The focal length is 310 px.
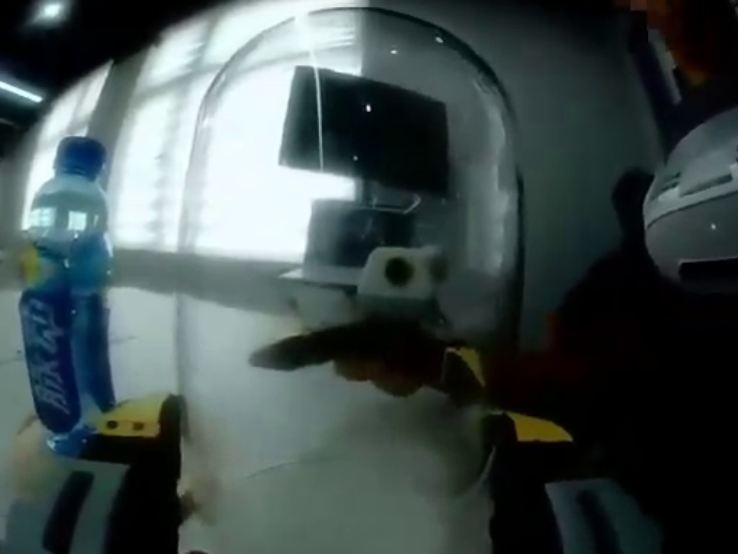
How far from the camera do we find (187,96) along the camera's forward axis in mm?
1369

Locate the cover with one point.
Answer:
[350,271]

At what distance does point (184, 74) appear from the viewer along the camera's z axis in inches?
53.88

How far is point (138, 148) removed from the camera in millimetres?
1419

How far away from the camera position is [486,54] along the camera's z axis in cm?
108.8

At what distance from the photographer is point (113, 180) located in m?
1.44

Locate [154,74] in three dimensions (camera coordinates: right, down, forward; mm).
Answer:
(-1466, -1441, 1393)

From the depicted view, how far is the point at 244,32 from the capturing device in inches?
51.88

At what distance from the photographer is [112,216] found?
56.80 inches

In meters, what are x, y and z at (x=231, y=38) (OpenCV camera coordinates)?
(-0.816, -1.495, 1.326)

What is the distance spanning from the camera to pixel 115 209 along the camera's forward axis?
1.44 m
